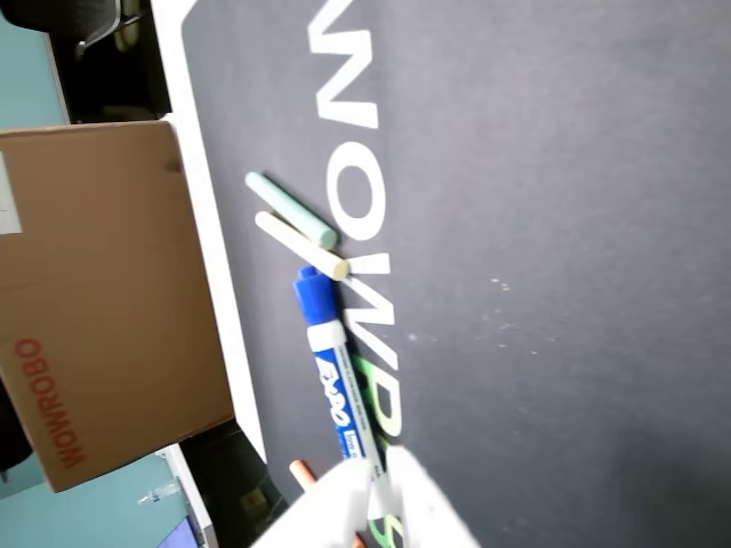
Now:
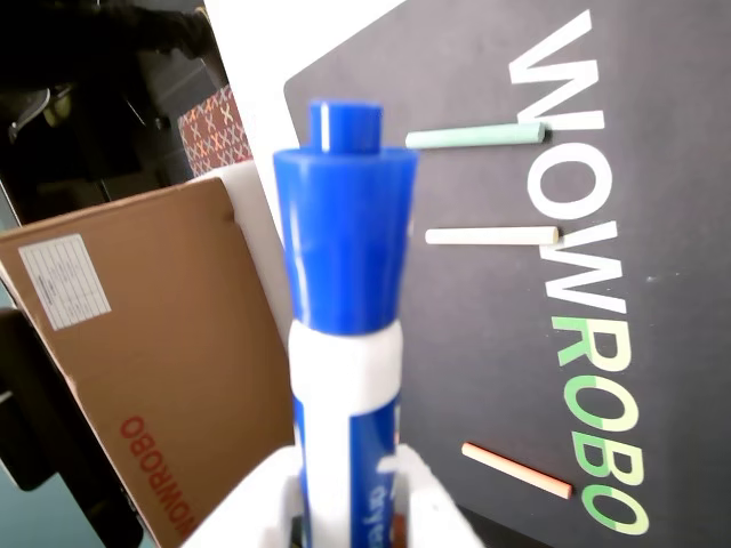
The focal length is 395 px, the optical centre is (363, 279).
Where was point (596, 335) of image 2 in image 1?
[378, 386]
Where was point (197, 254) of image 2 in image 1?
[127, 195]
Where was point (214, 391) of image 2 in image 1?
[122, 335]
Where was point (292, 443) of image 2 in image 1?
hidden
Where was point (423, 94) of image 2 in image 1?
[258, 53]
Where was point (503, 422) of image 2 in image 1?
[321, 451]
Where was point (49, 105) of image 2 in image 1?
[118, 30]
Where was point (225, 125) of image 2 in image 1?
hidden
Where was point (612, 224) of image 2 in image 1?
[386, 257]
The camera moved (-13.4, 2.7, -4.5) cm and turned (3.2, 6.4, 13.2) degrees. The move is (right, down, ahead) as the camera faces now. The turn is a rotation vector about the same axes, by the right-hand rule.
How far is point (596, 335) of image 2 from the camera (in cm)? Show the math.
Match in image 1: (378, 386)
Lens distortion: small
With the camera's turn undone = (378, 386) rotated by (-3.2, -6.4, -13.2) degrees = (361, 408)
Shift in x = 361 - 596 = -235 px
Pixels from centre = 361 - 363 = -2 px
Depth = (focal length * move right - pixels from centre * move ahead) / shift = (395 * (-13.4) - (-2) * (-4.5)) / (-235) = (-5293 - 9) / (-235) = -5302 / (-235) = 22.6 cm
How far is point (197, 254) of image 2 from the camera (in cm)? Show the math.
Match in image 1: (127, 195)
Lens distortion: small
With the camera's turn undone = (127, 195) rotated by (-3.2, -6.4, -13.2) degrees = (53, 277)
Shift in x = 53 - 197 = -144 px
Pixels from centre = 53 - 363 = -310 px
Depth = (focal length * move right - pixels from centre * move ahead) / shift = (395 * (-13.4) - (-310) * (-4.5)) / (-144) = (-5293 - 1395) / (-144) = -6688 / (-144) = 46.4 cm
